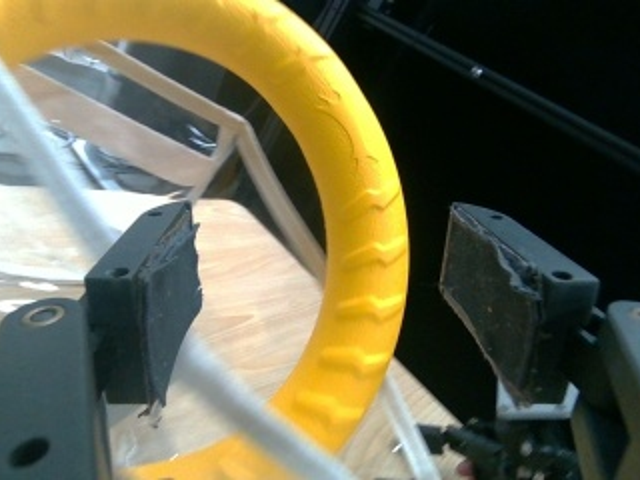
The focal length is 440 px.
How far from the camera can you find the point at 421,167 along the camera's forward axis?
1241 mm

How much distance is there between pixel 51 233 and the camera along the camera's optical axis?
0.373m

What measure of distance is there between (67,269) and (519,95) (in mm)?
1064

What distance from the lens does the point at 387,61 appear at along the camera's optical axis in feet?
4.168

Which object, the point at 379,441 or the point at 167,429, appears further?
the point at 379,441

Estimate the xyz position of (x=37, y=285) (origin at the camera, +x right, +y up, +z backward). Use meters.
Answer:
(-0.217, -0.035, -0.318)

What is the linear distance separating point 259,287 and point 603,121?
0.911 meters

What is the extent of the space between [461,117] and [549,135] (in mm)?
218

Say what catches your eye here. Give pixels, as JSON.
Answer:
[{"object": "yellow ring", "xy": [371, 249]}, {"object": "blurred white strap", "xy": [21, 131]}]

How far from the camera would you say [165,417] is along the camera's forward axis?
0.944 feet

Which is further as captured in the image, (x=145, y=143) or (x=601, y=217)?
(x=601, y=217)

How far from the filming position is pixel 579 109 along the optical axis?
1012mm

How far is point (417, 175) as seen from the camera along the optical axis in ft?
4.104

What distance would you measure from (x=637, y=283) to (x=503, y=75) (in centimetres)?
56.8

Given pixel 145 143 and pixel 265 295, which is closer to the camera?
pixel 145 143

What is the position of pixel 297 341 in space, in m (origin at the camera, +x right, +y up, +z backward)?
(-0.024, -0.103, -0.444)

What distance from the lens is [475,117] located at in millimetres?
1142

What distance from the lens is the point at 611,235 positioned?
1.000 m
